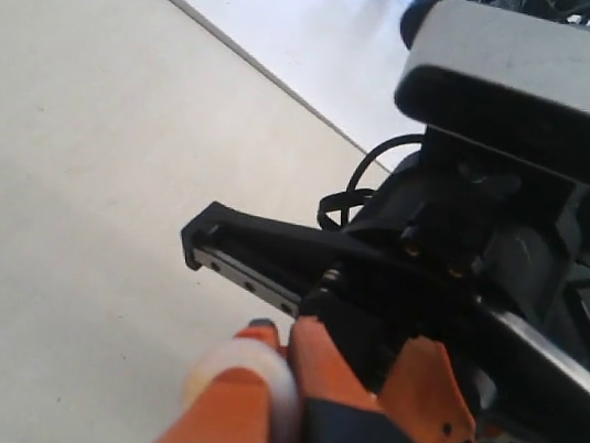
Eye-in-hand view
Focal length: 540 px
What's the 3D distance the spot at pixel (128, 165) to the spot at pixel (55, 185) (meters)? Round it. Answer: ~0.07 m
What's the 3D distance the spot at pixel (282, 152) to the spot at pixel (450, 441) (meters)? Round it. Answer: ~0.50 m
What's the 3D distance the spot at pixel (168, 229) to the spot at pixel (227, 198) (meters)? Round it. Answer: ~0.09 m
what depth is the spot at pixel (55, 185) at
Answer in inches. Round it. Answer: ~16 in
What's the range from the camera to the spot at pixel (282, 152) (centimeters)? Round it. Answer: ~63 cm
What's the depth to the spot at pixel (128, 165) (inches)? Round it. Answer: ~18 in
